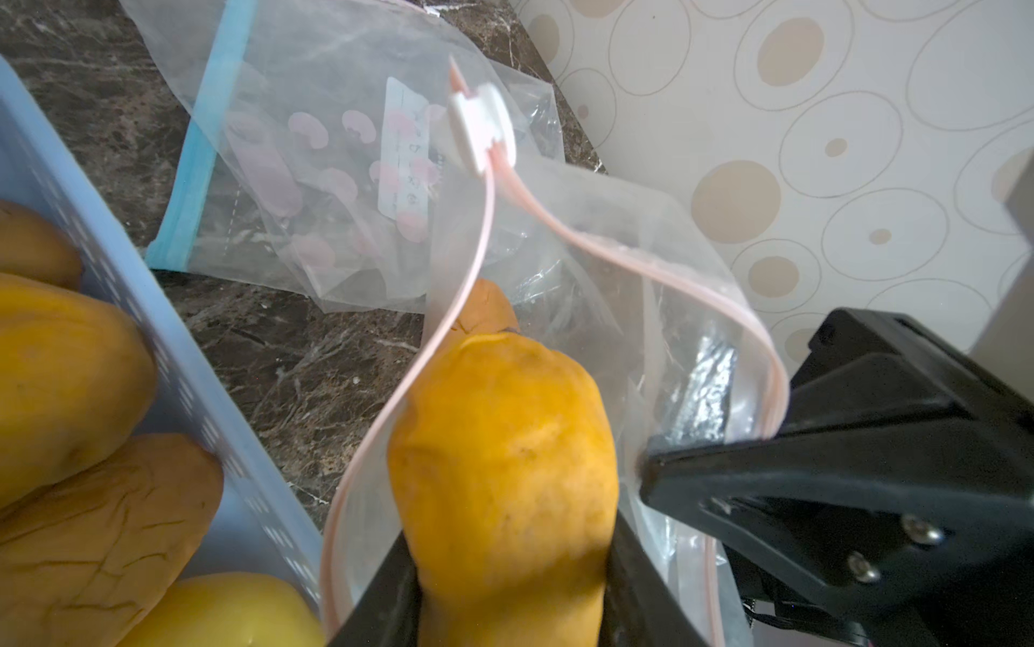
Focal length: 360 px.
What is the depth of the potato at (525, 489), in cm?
7.6
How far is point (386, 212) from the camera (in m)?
0.26
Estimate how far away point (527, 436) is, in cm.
7.2
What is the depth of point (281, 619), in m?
0.14
